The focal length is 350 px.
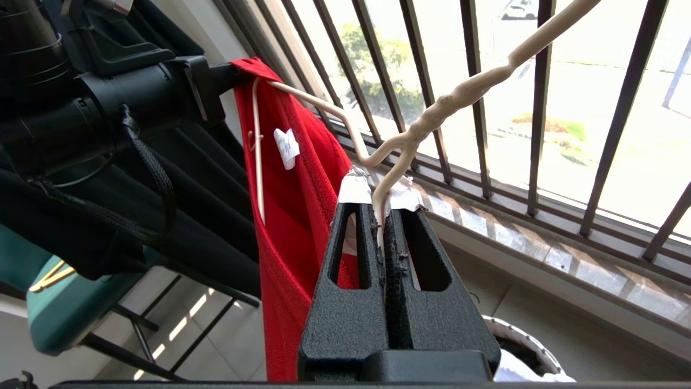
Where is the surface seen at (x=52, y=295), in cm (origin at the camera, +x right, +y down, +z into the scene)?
(-94.7, 32.4, 110.1)

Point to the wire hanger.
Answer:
[432,114]

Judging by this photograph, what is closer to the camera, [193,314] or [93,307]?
[93,307]

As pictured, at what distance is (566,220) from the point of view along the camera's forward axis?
0.87 metres

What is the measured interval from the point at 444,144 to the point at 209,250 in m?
0.68

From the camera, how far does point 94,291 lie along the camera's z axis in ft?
3.46

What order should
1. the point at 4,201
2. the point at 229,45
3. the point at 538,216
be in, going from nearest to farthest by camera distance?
the point at 4,201 → the point at 538,216 → the point at 229,45

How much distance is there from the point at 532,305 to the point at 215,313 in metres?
1.33

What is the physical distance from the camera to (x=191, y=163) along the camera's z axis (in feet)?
2.33

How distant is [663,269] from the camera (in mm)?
743

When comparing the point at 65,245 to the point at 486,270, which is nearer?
the point at 65,245

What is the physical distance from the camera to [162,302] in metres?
1.82

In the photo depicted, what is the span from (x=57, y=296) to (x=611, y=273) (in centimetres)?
157.7

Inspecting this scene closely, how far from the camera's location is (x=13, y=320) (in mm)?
1377

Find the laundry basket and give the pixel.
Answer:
(526, 337)

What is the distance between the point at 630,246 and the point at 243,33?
1.34 m

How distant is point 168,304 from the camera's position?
1.79 m

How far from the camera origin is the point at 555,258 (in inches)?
35.09

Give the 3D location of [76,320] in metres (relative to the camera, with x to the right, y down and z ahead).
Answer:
(-0.819, 0.379, 1.038)
